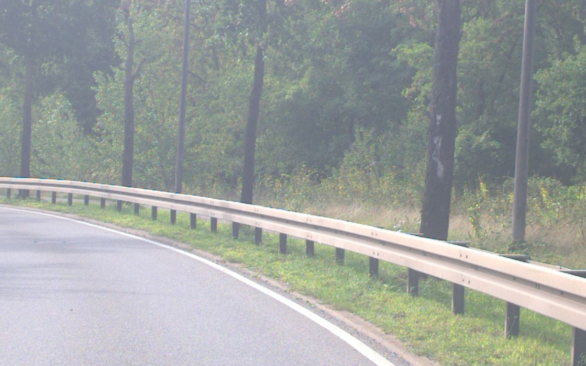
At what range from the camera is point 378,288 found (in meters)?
18.8

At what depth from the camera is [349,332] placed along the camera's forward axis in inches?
621

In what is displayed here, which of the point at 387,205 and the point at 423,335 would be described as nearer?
the point at 423,335

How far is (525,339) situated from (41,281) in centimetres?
1021

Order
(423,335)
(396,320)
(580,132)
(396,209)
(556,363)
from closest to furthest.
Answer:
(556,363) → (423,335) → (396,320) → (396,209) → (580,132)

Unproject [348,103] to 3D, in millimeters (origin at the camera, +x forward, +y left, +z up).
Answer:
(60780, -1888, 2689)

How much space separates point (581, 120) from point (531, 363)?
113 ft

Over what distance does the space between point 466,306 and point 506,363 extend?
4481 millimetres

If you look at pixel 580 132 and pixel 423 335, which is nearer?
pixel 423 335

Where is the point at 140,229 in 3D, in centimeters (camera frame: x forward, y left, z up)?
(3578, 304, -92)

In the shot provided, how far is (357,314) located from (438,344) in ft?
9.94

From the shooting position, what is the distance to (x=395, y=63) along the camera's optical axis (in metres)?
60.7

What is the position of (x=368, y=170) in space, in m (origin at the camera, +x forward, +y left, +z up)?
(54.02, -2.29, 0.37)

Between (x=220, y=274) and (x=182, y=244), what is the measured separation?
6959mm

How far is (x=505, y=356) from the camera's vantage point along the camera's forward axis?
42.1 ft

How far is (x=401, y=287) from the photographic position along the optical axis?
19745 mm

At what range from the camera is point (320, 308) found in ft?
59.7

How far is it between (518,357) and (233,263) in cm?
1290

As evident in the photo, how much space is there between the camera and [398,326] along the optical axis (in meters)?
15.3

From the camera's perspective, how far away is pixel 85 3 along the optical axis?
56483 mm

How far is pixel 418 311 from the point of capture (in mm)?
16649

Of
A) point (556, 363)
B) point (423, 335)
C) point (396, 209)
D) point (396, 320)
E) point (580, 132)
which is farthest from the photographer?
point (580, 132)
